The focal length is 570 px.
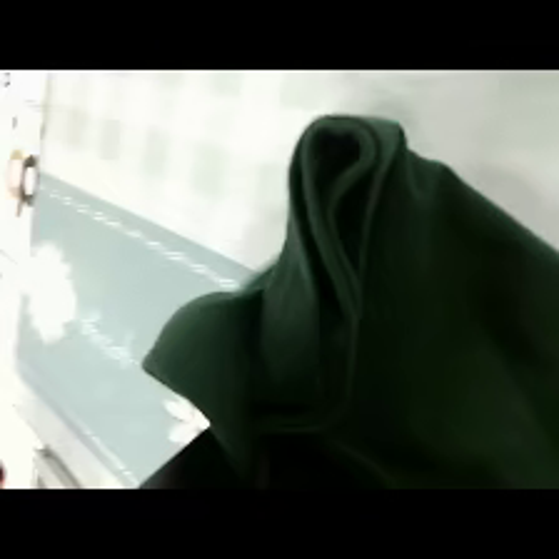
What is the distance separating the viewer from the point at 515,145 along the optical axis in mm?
294

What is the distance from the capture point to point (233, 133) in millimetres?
425

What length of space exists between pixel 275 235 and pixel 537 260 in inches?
6.82

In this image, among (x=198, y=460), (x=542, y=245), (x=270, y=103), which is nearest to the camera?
(x=198, y=460)

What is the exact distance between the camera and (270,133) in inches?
15.76

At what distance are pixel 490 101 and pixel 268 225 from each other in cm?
16.0

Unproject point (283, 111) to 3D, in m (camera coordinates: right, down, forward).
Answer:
(0.028, -0.137, 0.392)

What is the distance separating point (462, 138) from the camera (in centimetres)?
31.4

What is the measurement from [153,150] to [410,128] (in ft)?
0.78

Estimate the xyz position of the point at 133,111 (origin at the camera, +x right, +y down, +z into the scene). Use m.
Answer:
(-0.096, -0.176, 0.504)

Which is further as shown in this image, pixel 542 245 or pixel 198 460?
pixel 542 245

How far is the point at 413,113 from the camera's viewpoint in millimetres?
332

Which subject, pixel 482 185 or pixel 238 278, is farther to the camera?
pixel 238 278

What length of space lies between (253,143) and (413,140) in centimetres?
12.4

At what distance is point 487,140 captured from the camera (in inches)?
11.98

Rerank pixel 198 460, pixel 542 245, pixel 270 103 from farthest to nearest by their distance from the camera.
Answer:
pixel 270 103 > pixel 542 245 > pixel 198 460

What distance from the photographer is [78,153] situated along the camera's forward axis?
0.57 meters

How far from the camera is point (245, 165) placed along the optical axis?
41.9 centimetres

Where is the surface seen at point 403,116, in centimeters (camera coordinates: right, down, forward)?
(9.4, -11.5, 33.7)

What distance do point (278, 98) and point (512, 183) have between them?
0.567 ft

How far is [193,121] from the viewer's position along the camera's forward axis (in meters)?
0.45

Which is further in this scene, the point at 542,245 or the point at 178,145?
the point at 178,145

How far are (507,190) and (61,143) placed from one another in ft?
1.48
